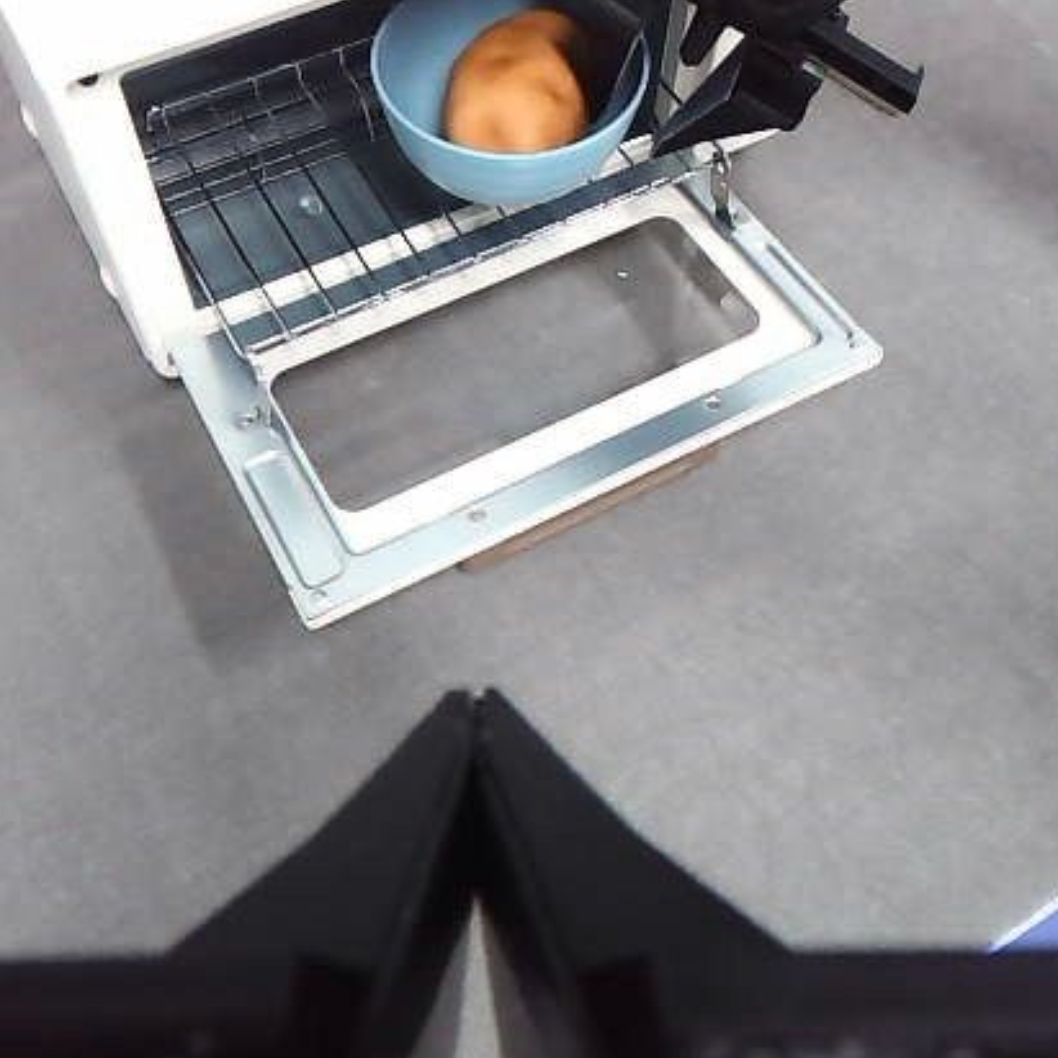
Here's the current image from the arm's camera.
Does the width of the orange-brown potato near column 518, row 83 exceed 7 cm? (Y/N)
N.

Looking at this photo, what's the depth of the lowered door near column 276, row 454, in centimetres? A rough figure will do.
51 cm.

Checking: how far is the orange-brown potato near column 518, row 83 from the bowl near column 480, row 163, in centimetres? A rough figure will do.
4 cm.

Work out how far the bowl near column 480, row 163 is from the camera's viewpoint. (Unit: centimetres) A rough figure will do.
50 cm.

